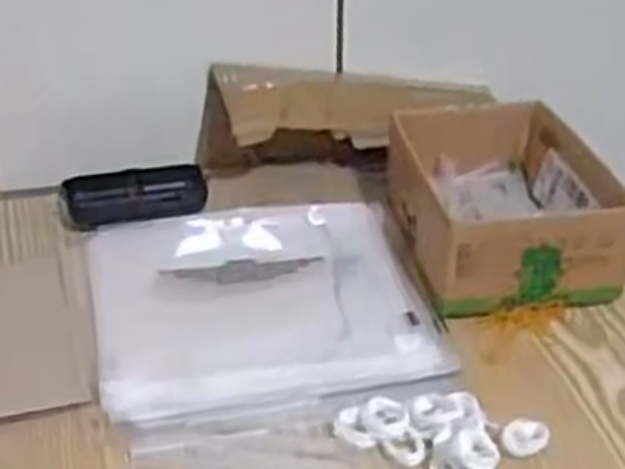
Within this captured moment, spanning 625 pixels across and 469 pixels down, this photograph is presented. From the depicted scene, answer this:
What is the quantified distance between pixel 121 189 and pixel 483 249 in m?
0.300

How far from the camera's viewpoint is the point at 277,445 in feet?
1.855

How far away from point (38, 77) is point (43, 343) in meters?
0.239

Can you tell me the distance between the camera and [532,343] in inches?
25.75

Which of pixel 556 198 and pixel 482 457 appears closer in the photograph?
pixel 482 457

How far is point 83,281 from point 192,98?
0.205m

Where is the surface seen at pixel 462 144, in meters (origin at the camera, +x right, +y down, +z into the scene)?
(0.118, -0.071, 0.816)

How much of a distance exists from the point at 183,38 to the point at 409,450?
41.1 cm

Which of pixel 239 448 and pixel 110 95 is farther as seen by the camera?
pixel 110 95

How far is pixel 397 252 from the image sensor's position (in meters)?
0.752

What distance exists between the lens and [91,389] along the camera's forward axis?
61.1 centimetres

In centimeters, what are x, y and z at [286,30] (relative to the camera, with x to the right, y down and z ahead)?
(-2.2, -16.7, 85.1)

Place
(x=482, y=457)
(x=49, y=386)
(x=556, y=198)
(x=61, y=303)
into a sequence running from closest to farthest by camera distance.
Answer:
1. (x=482, y=457)
2. (x=49, y=386)
3. (x=61, y=303)
4. (x=556, y=198)

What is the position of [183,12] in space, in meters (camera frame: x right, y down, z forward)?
(-0.101, -0.173, 0.810)

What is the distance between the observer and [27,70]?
31.19 inches

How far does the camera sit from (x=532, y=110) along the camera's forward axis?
0.819 m

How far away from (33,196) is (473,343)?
382 millimetres

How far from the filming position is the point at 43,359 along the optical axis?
2.117ft

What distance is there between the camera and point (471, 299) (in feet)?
2.177

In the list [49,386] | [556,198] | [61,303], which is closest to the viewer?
[49,386]

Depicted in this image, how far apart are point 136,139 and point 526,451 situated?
42.0 cm

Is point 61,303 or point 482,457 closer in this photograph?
point 482,457

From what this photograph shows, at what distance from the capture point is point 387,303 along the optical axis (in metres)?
0.674
